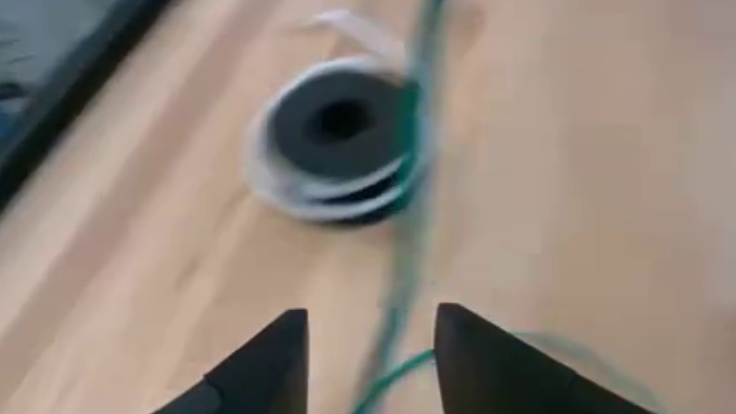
For this image, determine the depth of the spot at (168, 267).
A: 0.246 m B: 0.496 m C: 0.350 m D: 0.173 m
A
What's the as-the-crow-flies distance from the spot at (245, 19) to the spot at (531, 41)?
A: 0.180 m B: 0.110 m C: 0.067 m D: 0.296 m
A
Find the real distance, not the image one, between the spot at (635, 247) and the spot at (195, 98).
A: 0.365 m B: 0.158 m C: 0.240 m D: 0.555 m
C
Give the depth of the spot at (492, 7) relative to the camera.
A: 0.217 m B: 0.516 m C: 0.795 m D: 0.335 m
D
Distance between the spot at (492, 7) and the spot at (136, 94) please
A: 0.218 m B: 0.477 m
A
